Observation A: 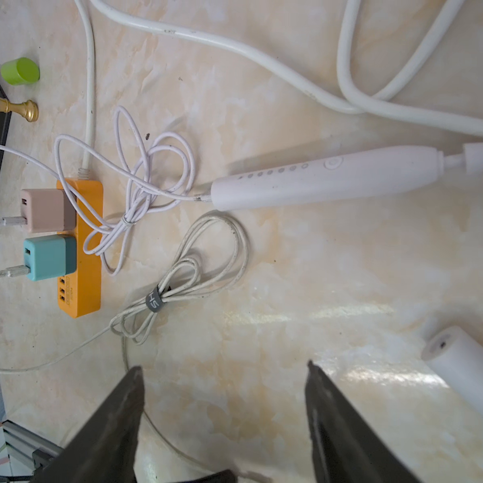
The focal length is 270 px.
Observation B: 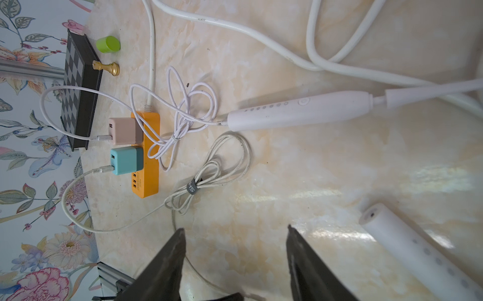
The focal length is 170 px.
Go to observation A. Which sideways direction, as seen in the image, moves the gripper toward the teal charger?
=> Left.
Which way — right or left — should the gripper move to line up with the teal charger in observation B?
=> Left.
